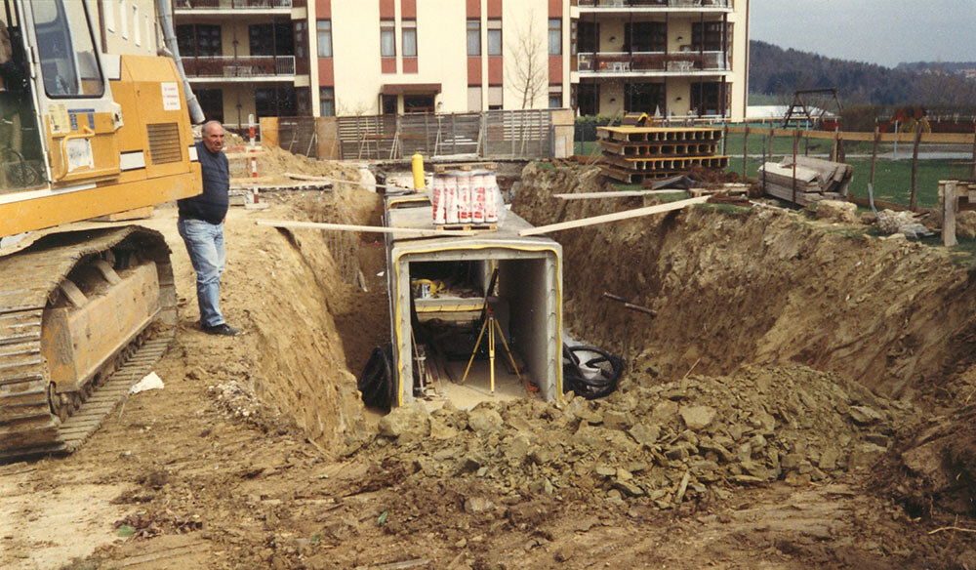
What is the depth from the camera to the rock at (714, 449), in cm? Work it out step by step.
Opposite edges: (699, 441), (732, 460)
Physical size across the view ~ 29.3 cm
Size in pixels = sqrt((732 - 699)**2 + (460 - 441)**2) = 38 px
Focal length ~ 850 px
Depth = focal length * physical size / size in pixels = 850 * 29.3 / 38 = 655.4 cm
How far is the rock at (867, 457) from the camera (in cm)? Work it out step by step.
Opposite edges: (848, 467), (886, 448)
Physical size across the view ~ 32.3 cm
Size in pixels = sqrt((886 - 848)**2 + (467 - 448)**2) = 42 px
Depth = focal length * physical size / size in pixels = 850 * 32.3 / 42 = 653.7 cm
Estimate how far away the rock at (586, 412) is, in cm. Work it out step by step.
Opposite edges: (568, 404), (603, 419)
Physical size across the view ~ 35.7 cm
Size in pixels = sqrt((603 - 568)**2 + (419 - 404)**2) = 38 px
Depth = focal length * physical size / size in pixels = 850 * 35.7 / 38 = 798.6 cm
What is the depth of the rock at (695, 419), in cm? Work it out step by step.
Opposite edges: (680, 416), (716, 412)
Physical size across the view ~ 30.2 cm
Size in pixels = sqrt((716 - 680)**2 + (416 - 412)**2) = 36 px
Depth = focal length * physical size / size in pixels = 850 * 30.2 / 36 = 713.1 cm
